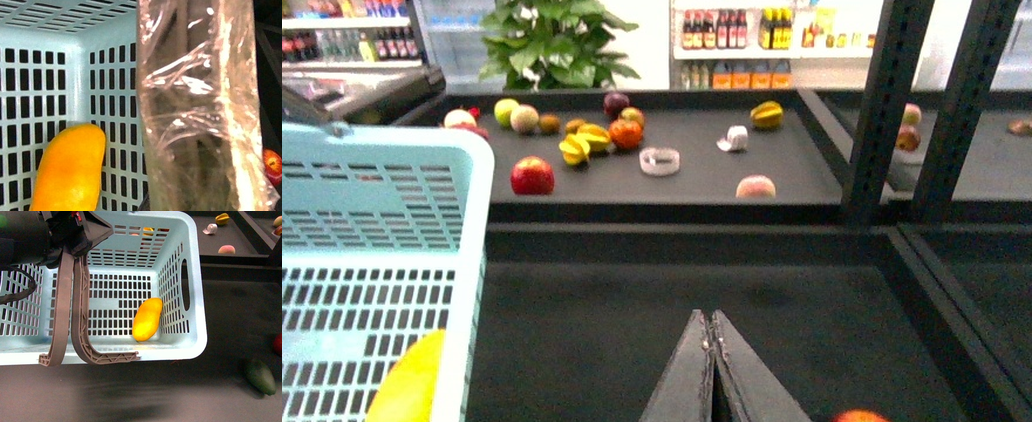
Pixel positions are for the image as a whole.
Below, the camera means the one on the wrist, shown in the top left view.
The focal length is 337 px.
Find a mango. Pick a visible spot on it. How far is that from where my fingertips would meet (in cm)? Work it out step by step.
Where the fingertips would meet: pixel (198, 159), depth ≈ 10.2 cm
Mango: pixel (67, 185), depth ≈ 30.1 cm
Ahead = object depth - fingertip depth = 30.1 - 10.2 = 19.9 cm
Right of the fingertips ≈ -9.7 cm
Down from the fingertips ≈ 6.0 cm
Distance = sqrt(ahead^2 + right^2 + down^2) = sqrt(19.9^2 + (-9.7)^2 + 6.0^2) = 22.9 cm
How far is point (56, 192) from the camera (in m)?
0.30
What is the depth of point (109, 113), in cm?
33.8
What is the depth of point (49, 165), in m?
0.31
